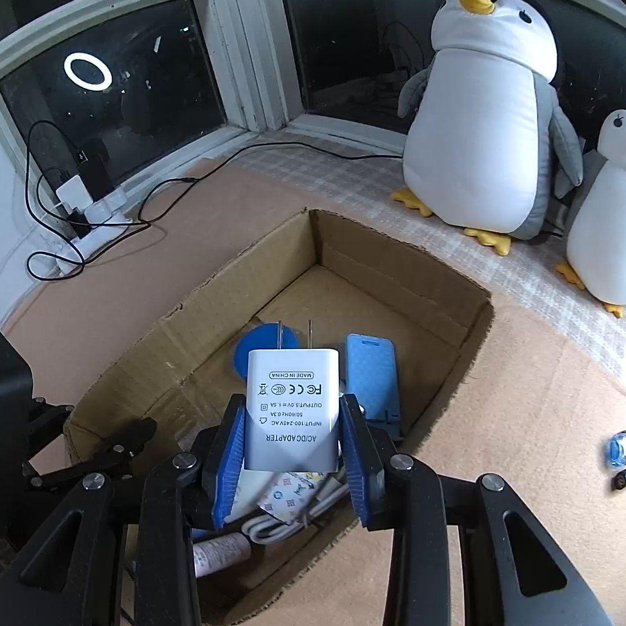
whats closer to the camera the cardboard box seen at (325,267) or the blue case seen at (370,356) the blue case
